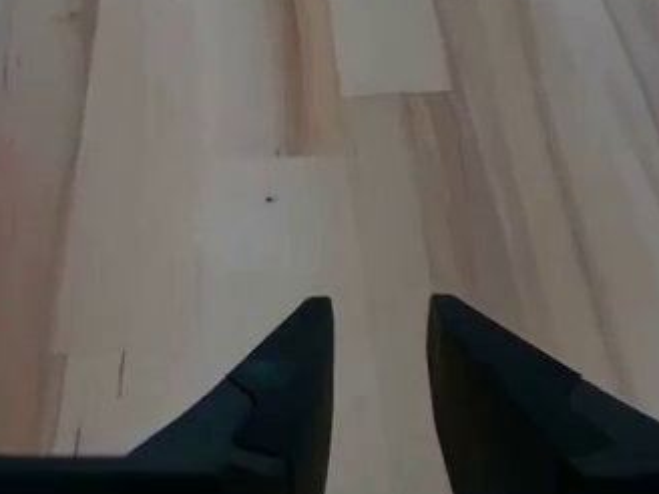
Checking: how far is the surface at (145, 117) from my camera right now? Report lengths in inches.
9.0 inches
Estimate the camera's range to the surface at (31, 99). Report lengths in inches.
9.1 inches
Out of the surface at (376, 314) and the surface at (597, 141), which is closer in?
the surface at (376, 314)
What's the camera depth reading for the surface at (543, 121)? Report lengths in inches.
9.2 inches
